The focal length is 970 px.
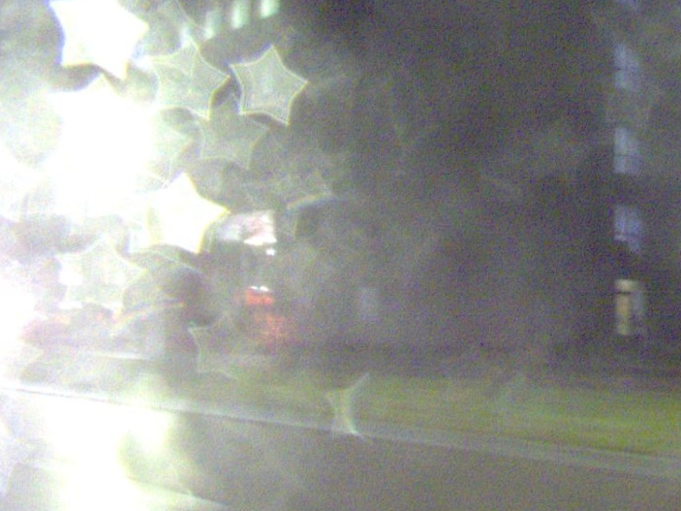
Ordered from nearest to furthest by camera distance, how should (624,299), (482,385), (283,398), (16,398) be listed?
(283,398) < (482,385) < (16,398) < (624,299)

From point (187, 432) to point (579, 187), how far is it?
3610 cm

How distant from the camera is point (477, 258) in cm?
4163

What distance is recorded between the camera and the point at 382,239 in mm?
46899

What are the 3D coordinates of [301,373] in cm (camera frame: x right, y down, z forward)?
(-68, 223, 1925)

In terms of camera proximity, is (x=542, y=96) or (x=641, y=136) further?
(x=641, y=136)

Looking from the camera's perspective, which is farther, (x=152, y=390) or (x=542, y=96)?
(x=542, y=96)

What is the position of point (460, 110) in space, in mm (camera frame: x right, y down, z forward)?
(5320, -6248, 42797)

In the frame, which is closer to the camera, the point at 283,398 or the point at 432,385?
the point at 283,398

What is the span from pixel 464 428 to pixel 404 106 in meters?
37.0

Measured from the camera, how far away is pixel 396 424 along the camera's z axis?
10.6 m

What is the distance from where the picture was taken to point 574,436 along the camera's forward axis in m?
9.14

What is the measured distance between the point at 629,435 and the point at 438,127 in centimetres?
3598

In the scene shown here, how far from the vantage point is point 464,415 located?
11067mm

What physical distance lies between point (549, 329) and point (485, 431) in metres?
35.1

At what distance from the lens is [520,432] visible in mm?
9356

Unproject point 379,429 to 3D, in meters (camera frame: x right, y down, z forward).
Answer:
(0.43, 1.82, 10.60)

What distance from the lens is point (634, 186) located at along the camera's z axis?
157 feet

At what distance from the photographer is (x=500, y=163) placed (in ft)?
138

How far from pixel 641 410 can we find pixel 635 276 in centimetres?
3819

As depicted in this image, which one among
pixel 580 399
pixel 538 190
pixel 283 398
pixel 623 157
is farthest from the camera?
pixel 623 157

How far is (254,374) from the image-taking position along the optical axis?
19.2 meters

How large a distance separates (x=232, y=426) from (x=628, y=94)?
39965 mm
